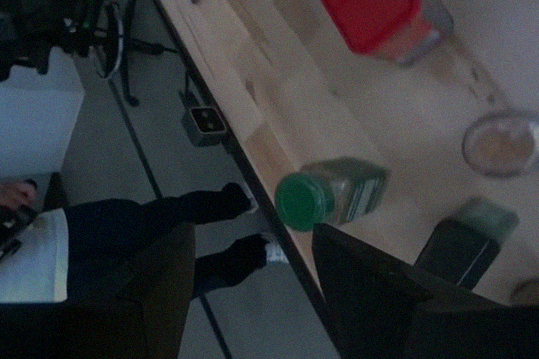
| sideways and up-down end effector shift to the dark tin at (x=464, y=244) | 128 millimetres to the right / 45 millimetres down |
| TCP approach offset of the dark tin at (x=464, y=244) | 66 millimetres |
